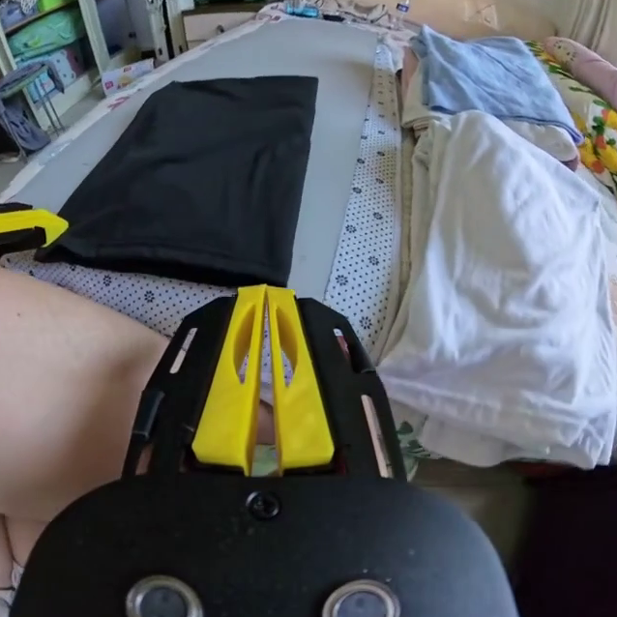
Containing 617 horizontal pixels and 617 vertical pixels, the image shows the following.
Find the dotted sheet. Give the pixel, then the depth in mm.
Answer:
[365,250], 463 mm

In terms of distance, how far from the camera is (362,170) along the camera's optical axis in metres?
0.553

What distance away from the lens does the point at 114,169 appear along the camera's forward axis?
0.419 metres

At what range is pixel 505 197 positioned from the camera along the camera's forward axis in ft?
1.279

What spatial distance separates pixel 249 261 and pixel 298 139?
0.323 meters

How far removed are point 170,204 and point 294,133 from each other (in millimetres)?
311

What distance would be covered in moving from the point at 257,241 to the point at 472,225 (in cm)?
36.0

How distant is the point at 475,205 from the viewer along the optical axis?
0.416m

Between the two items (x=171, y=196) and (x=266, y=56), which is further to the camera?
(x=266, y=56)

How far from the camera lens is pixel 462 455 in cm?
36.4

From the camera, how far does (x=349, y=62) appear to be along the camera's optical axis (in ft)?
2.997

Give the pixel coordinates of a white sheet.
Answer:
[519,279]

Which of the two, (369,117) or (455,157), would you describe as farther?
(369,117)

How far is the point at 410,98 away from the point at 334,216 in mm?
573

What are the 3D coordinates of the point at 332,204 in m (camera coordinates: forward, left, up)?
(0.498, -0.048, 0.197)

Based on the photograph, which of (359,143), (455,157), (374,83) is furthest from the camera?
(374,83)

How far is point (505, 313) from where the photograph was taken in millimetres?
339

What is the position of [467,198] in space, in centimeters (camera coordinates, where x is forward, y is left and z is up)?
(42.8, -29.3, 19.2)

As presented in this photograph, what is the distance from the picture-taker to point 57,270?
0.369 meters

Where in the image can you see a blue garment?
[485,72]
